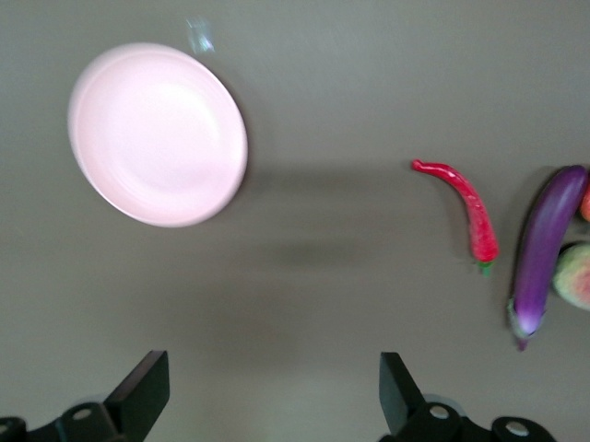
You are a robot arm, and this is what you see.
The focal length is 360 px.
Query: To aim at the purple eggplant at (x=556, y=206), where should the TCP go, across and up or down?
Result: Right 303 mm and up 62 mm
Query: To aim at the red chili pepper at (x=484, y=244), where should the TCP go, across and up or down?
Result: Right 233 mm and up 16 mm
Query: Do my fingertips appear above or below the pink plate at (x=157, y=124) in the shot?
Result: Below
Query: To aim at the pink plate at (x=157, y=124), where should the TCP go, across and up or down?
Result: Left 154 mm and up 156 mm
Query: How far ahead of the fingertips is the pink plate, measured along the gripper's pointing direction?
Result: 264 mm
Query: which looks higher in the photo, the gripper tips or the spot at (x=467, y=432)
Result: The gripper tips
